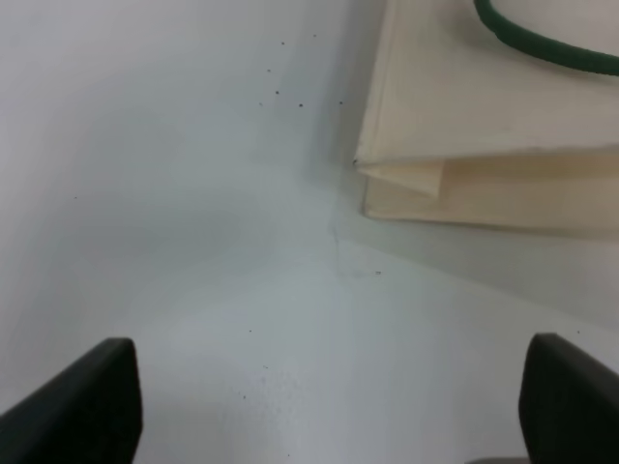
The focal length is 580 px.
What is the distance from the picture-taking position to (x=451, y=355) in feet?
1.229

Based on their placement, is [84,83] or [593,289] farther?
[84,83]

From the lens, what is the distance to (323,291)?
0.393m

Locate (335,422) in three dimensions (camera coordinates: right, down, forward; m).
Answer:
(0.012, 0.111, 0.349)

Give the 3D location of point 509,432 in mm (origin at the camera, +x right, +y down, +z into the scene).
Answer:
(115, 117, 351)

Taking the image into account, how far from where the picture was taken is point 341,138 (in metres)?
0.463

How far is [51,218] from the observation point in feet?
1.350

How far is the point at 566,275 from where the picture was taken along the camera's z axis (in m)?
0.410

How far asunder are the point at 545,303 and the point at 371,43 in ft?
0.889

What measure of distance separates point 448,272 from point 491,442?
113 millimetres

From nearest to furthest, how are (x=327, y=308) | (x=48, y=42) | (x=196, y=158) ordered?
1. (x=327, y=308)
2. (x=196, y=158)
3. (x=48, y=42)

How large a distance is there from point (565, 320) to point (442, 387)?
99 mm

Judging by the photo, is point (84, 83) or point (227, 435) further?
point (84, 83)

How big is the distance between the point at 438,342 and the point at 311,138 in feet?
0.611

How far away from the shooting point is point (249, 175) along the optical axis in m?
0.440

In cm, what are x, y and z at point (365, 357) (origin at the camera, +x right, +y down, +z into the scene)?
(3.2, 7.7, 37.1)

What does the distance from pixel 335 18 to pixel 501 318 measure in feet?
1.017

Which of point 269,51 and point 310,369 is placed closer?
point 310,369

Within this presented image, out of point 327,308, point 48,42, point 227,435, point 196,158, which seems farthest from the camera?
point 48,42

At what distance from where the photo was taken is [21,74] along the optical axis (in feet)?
1.578

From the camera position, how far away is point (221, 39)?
515 millimetres

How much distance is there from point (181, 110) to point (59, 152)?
0.316 ft

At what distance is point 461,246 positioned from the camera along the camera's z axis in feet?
1.369
